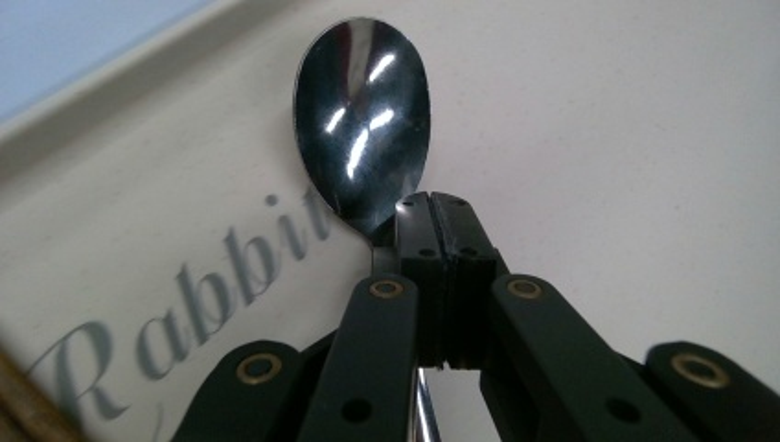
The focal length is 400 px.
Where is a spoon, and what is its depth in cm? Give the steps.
Location: (361, 118)
Edges: (297, 139), (429, 139)
Span in the image = 429 - 297 = 132 px
True span ≈ 3.1 cm
Depth = focal length × true span / span in the image = 400 × 3.1 / 132 = 9.4 cm
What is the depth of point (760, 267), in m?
0.16
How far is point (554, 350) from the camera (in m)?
0.06
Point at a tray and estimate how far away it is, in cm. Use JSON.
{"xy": [644, 139], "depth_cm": 14.3}
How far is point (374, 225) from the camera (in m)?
0.09
